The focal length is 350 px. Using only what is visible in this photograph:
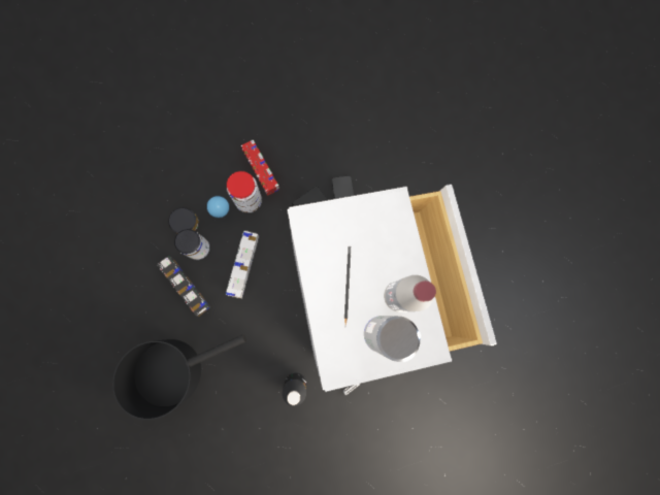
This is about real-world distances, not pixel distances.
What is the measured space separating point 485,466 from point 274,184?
1090 millimetres

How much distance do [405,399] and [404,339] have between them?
2.210 ft

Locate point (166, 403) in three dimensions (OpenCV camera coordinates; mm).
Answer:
(-479, 458, 1030)

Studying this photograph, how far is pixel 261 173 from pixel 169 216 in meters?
0.317

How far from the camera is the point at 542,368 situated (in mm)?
1135

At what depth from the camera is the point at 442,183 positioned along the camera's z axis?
1.231 meters

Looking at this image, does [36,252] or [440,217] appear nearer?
[440,217]

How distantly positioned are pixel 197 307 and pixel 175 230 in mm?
251

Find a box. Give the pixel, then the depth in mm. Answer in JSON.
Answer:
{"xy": [184, 286], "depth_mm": 1069}

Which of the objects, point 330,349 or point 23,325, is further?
point 23,325

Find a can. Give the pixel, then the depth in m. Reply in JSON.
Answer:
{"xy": [392, 337], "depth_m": 0.514}

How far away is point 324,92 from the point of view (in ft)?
4.142

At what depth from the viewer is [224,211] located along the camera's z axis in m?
1.106

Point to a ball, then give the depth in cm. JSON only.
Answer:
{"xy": [218, 206], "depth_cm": 108.9}

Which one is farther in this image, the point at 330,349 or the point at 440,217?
the point at 440,217

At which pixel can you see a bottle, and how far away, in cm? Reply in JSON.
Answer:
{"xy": [294, 389], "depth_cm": 91.1}

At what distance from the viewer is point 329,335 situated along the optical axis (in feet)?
2.057

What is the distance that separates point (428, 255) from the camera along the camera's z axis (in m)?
0.833

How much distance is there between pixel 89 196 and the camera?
1130mm

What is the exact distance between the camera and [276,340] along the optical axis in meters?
1.090

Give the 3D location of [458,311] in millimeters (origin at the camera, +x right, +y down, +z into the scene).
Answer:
(272, 137, 744)
